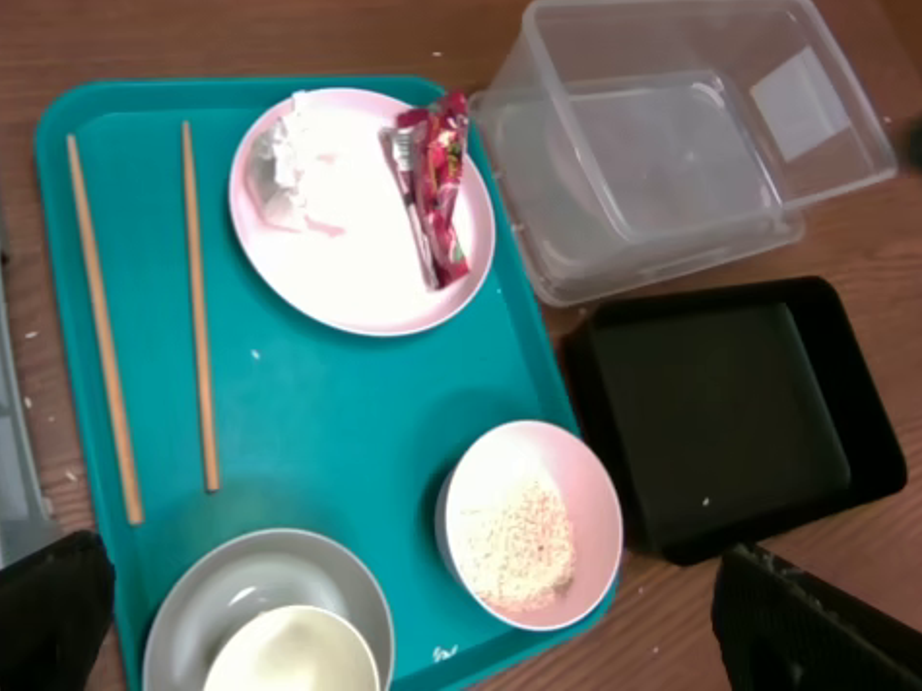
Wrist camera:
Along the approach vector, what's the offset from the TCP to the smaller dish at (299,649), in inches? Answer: about 4.5 inches
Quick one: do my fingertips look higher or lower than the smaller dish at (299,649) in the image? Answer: higher
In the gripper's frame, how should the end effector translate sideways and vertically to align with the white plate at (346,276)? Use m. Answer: left: 0.046 metres and down: 0.074 metres
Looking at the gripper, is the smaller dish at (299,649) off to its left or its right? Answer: left
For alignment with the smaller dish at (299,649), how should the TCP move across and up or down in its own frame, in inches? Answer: left: 1.9 inches and down: 6.5 inches
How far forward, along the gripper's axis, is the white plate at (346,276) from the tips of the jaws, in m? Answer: about 0.329 metres
